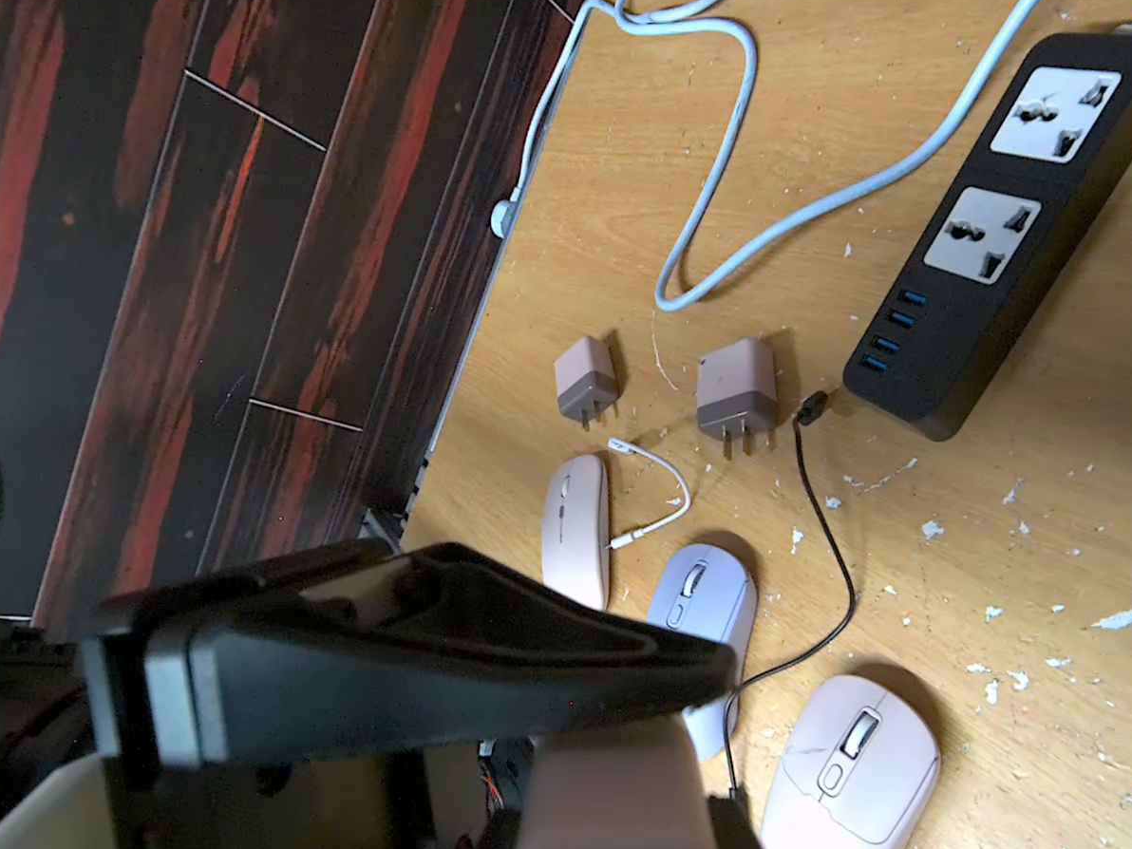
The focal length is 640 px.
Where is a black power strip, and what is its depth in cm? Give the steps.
Position in the image: (1073, 118)
Endpoints: (952, 184), (1068, 258)
Size in pixels = √((1068 - 952)² + (258 - 184)²) = 138 px
True size ≈ 5.5 cm
Depth = focal length × true size / size in pixels = 640 × 5.5 / 138 = 25.5 cm
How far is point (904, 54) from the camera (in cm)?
34.9
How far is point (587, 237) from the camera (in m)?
0.525
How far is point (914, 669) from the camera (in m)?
0.287
